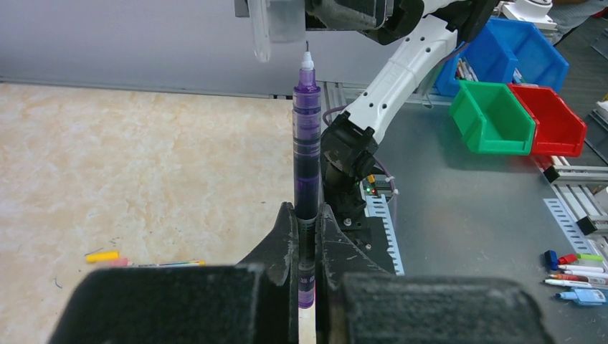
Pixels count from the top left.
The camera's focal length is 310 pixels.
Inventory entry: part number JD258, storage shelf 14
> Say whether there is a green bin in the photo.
Yes, there is a green bin.
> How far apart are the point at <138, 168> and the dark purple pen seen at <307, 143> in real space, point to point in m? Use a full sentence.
Taking depth into account, the point at <138, 168> and the dark purple pen seen at <307, 143> are 0.537 meters apart.
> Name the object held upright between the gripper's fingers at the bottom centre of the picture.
It is a purple pen.
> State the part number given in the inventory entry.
JD258
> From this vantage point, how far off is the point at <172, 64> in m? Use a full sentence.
From where the picture was taken, the point at <172, 64> is about 0.704 meters away.
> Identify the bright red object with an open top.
A plastic bin
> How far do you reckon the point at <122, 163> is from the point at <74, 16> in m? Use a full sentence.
In the real scene, the point at <122, 163> and the point at <74, 16> are separated by 0.328 meters, point to point.
